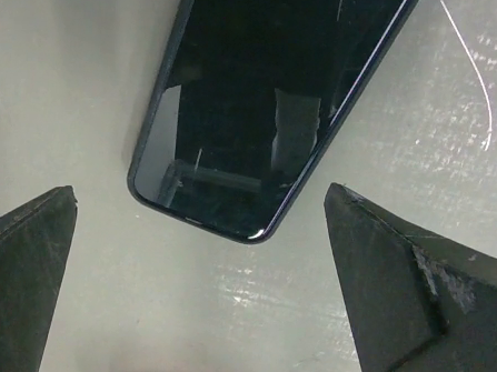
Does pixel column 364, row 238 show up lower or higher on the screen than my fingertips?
In the photo, pixel column 364, row 238 appears lower than the fingertips.

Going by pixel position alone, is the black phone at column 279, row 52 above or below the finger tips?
In the photo, the black phone at column 279, row 52 is above the finger tips.

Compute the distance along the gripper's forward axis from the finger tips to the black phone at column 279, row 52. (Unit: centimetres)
That'd be 4.8 cm.

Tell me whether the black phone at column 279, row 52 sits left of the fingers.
No

